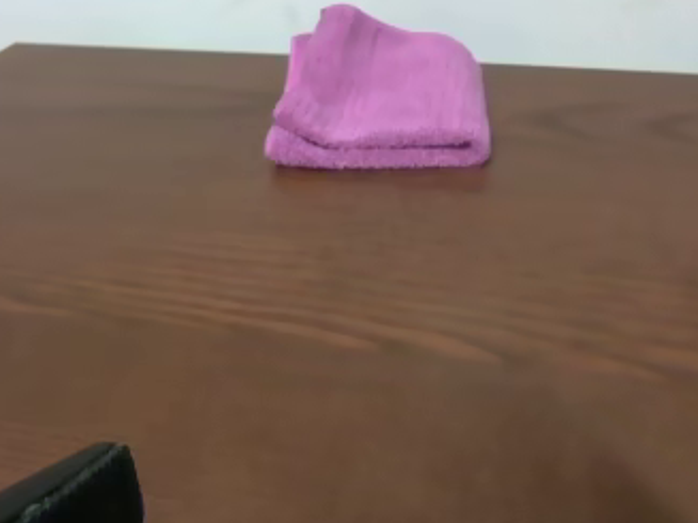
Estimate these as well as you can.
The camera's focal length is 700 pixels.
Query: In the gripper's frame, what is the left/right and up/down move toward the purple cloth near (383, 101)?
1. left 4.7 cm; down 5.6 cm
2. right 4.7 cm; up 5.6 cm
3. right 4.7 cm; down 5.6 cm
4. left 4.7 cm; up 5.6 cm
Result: 1.
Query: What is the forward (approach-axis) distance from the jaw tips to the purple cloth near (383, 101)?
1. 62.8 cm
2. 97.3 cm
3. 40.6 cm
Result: 3.
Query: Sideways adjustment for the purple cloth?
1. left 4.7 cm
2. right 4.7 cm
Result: 1.
